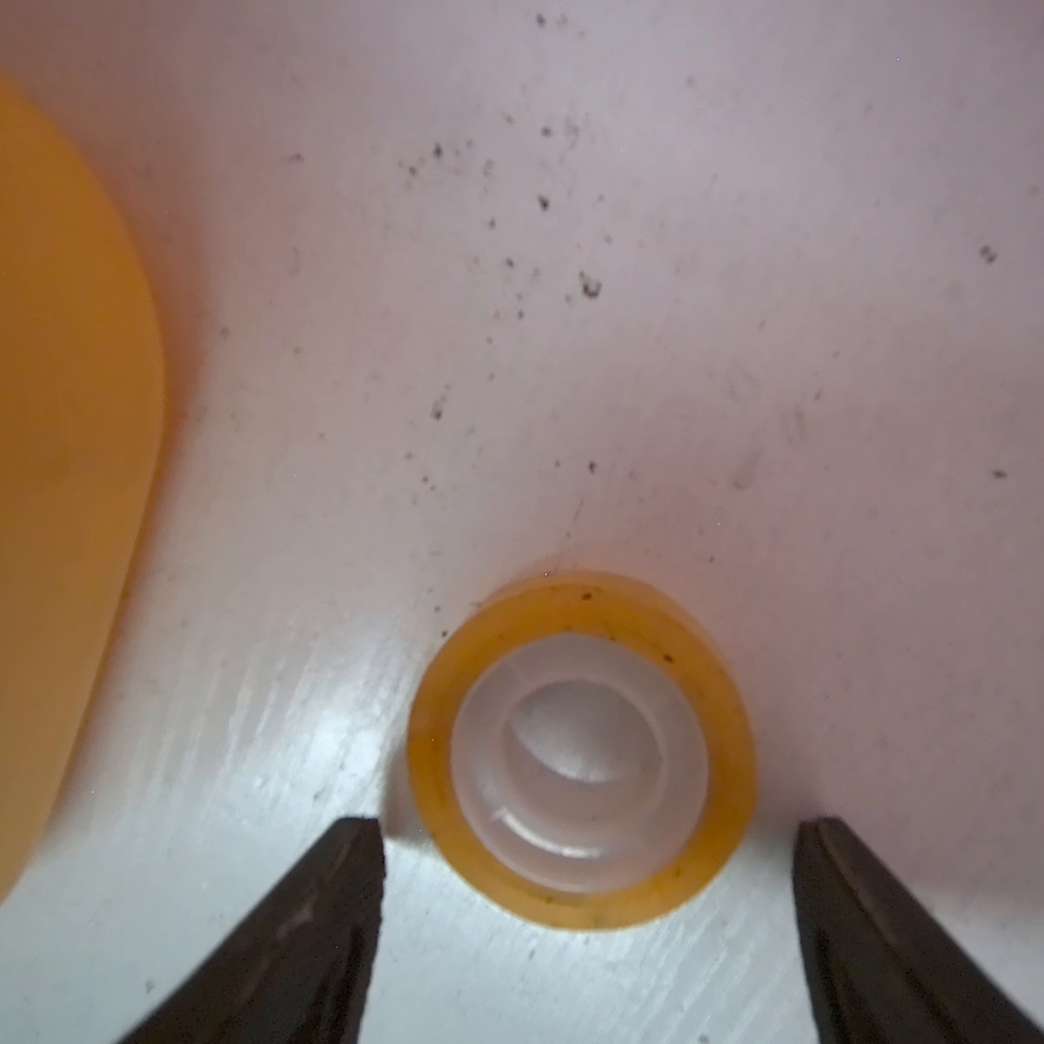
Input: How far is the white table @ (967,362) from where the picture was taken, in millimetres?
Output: approx. 82 millimetres
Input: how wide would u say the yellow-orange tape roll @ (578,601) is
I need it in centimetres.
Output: approx. 5.4 centimetres
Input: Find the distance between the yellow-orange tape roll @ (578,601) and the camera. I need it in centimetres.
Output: approx. 8.7 centimetres
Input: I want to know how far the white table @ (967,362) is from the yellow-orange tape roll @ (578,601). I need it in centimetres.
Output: approx. 6.4 centimetres
